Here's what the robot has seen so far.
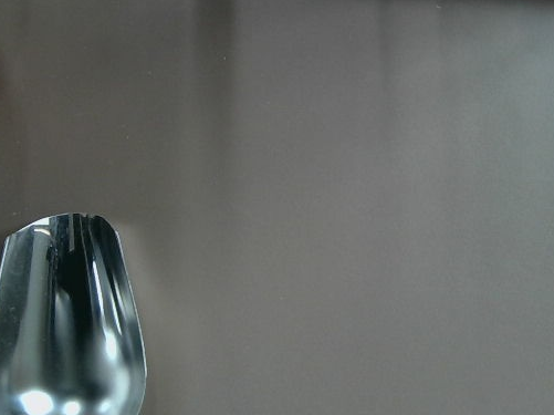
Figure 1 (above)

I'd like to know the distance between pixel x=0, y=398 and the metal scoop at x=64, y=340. 0.047 m.
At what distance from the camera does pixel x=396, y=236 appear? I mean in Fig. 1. 0.348 m.
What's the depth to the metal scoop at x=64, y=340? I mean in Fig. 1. 0.308 m.
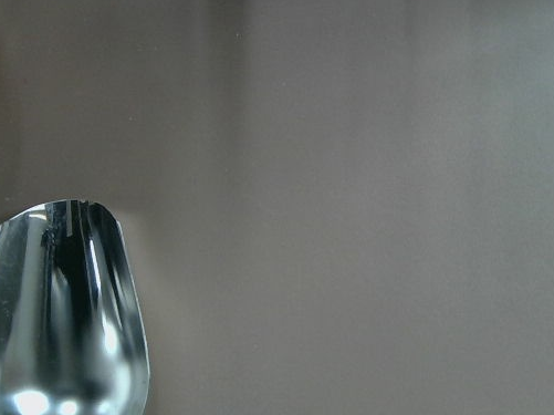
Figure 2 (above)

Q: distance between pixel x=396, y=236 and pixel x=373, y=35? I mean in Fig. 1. 0.135 m.
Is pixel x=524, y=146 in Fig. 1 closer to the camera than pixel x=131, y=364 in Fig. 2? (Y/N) N.
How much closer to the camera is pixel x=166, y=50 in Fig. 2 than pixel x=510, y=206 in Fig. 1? 0.049 m.
